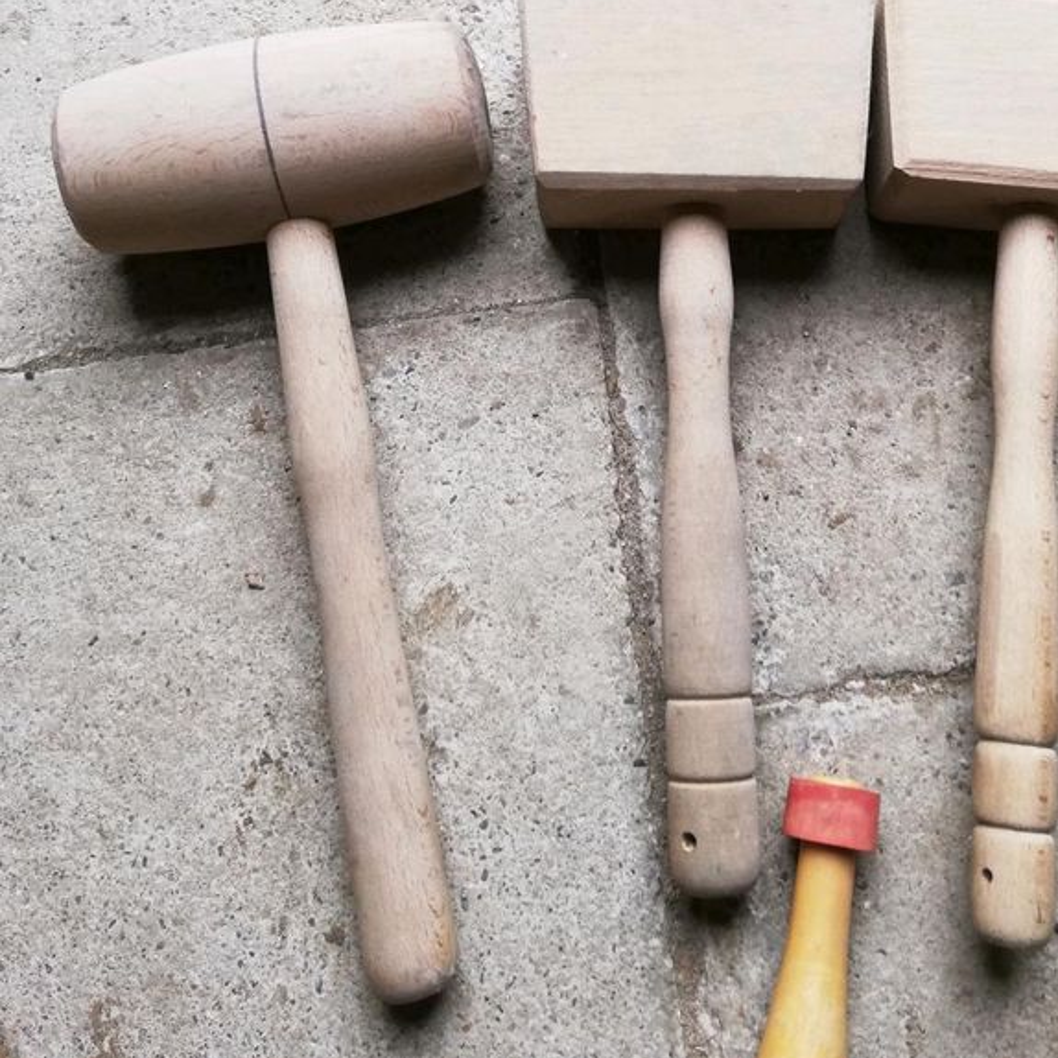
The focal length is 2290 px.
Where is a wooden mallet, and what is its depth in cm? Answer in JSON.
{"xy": [290, 192], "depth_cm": 72.0}
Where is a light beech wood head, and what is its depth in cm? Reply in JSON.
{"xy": [273, 137], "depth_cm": 71.2}
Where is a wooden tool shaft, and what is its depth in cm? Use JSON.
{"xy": [362, 629], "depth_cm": 70.2}
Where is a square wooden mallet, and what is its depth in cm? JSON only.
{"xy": [1031, 183], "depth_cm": 72.9}
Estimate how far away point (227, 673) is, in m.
0.73
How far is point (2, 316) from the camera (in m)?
0.76
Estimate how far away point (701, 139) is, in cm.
72.0
